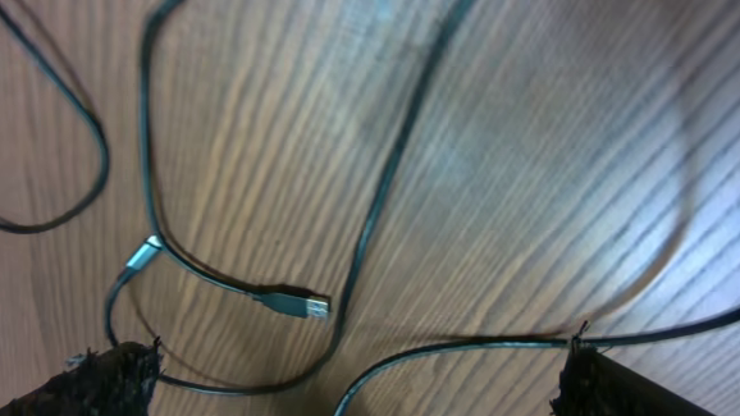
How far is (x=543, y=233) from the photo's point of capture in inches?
7.62

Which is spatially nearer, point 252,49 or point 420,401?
point 252,49

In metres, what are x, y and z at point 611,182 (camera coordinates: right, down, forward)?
(0.102, -0.011, 0.177)

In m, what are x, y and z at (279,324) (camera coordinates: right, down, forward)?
(-0.058, 0.075, 0.264)

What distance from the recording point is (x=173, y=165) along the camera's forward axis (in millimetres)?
231

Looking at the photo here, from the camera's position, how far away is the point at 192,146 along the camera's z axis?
0.728 ft

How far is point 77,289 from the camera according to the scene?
304 millimetres

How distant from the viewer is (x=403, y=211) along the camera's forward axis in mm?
207

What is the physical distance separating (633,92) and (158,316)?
310 millimetres

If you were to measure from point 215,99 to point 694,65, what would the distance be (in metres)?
0.202

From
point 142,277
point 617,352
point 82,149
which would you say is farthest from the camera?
point 142,277

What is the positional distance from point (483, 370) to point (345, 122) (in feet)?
0.525

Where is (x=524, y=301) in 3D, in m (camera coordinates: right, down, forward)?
(0.078, 0.048, 0.212)

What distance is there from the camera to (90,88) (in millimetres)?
222

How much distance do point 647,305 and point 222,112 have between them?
0.226 meters

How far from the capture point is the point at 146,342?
12.18 inches

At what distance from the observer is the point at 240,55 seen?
7.61 inches

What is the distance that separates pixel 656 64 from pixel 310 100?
0.458 ft

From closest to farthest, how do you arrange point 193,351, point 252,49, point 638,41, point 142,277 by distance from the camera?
point 638,41
point 252,49
point 142,277
point 193,351

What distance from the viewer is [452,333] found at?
232mm

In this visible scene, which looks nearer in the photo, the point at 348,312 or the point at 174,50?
the point at 174,50

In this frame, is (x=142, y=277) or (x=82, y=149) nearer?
(x=82, y=149)

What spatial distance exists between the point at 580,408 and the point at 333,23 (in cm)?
16.2
